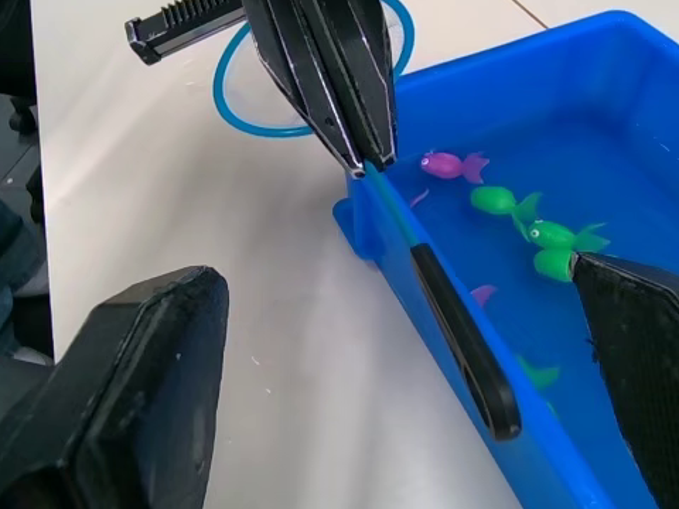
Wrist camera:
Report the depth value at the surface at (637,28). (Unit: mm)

Approximately 268 mm.

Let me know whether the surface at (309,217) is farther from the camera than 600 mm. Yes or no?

no

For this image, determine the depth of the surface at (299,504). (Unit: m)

Close to 0.222 m.

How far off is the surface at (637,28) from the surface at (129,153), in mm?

It's about 303 mm.

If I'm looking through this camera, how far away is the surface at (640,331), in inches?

The surface at (640,331) sits about 3.0 in away.

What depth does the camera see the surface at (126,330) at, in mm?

I'd say 69 mm.

